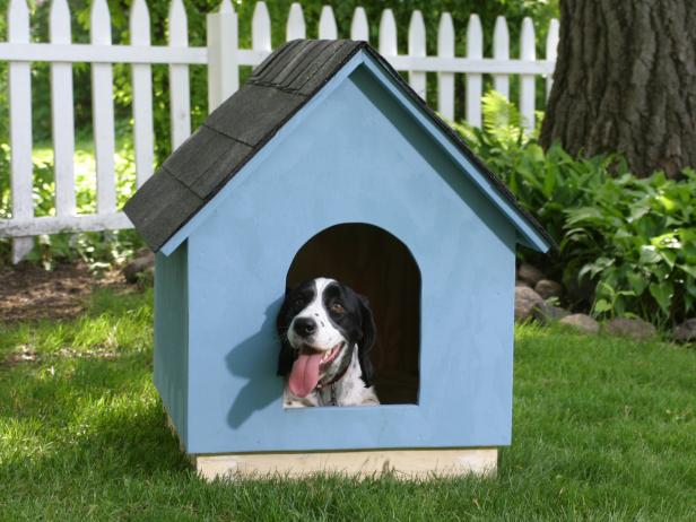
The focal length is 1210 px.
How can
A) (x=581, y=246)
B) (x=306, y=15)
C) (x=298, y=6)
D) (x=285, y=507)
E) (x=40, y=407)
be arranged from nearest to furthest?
(x=285, y=507) → (x=40, y=407) → (x=581, y=246) → (x=298, y=6) → (x=306, y=15)

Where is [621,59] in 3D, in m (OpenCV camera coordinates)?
(1.77, -1.30, 7.79)

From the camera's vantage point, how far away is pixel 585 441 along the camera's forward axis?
15.0ft

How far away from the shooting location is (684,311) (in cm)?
679

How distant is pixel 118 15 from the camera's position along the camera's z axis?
10.7m

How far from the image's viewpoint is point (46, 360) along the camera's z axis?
5613 millimetres

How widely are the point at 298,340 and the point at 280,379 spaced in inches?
8.6

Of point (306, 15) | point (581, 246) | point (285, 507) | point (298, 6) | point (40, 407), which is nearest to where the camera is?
point (285, 507)

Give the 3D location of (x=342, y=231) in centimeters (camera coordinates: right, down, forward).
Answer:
(-2, -13, 525)

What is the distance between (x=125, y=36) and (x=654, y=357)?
19.9ft

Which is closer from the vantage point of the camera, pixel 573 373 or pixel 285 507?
pixel 285 507

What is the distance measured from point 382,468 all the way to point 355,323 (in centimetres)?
50

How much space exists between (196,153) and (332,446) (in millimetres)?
1139

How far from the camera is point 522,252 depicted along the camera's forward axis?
7.48 metres

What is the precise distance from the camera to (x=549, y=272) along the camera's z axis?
24.3 feet

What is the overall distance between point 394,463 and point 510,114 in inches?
202

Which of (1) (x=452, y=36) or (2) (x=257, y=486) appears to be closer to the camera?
(2) (x=257, y=486)

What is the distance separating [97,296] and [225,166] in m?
3.40

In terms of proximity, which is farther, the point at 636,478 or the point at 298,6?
the point at 298,6

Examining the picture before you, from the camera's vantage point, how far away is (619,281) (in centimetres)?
679

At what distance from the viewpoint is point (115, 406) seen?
479 centimetres

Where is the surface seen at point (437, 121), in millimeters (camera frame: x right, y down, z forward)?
(285, -443, 3836)

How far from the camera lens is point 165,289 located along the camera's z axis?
4.54m
